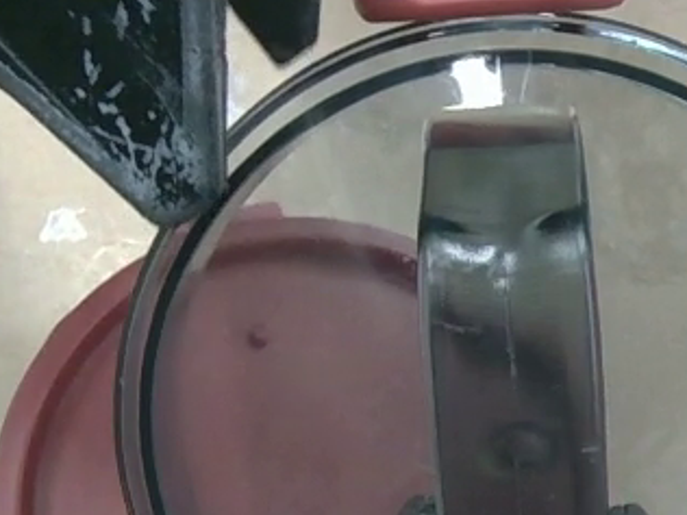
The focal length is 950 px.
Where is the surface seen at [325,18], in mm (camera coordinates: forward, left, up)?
(494, 6, 117)

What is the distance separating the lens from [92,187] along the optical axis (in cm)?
43.9

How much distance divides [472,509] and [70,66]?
85mm

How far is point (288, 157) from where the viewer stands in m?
0.172

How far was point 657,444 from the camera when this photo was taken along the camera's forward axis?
167mm

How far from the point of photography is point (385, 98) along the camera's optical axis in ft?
0.548

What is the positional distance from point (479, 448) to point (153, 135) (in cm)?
6.7

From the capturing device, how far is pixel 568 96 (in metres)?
0.163

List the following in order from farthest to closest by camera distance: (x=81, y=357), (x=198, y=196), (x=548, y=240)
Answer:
(x=81, y=357)
(x=198, y=196)
(x=548, y=240)

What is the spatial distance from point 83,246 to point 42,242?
0.62 inches

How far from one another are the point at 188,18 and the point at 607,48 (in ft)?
0.217

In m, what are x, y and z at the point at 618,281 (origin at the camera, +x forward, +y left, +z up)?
(0.170, -0.051, -0.004)

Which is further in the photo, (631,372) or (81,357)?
(81,357)

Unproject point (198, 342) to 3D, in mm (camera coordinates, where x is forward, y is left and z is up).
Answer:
(178, 25, -16)

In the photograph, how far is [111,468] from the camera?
9.40 inches

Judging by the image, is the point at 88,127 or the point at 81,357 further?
the point at 81,357

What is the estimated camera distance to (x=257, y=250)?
0.580 feet

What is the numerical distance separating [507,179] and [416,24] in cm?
3.4

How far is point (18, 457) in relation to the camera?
0.757 feet

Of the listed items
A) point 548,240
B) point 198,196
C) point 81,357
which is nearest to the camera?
point 548,240

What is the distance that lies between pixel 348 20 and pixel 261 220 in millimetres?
341

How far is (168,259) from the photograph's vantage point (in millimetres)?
175
